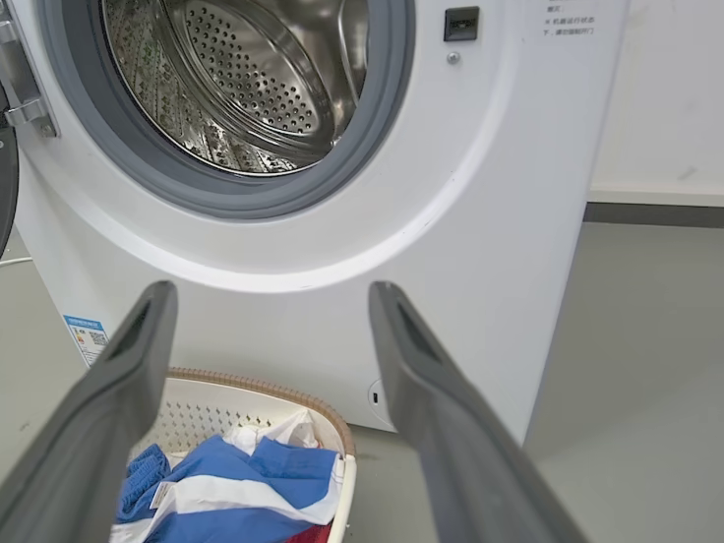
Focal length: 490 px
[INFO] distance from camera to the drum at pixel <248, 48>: 75.1 cm
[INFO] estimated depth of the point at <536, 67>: 34.8 cm
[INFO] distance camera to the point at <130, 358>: 8.1 cm
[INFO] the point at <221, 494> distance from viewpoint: 44.6 cm
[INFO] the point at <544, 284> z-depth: 45.0 cm
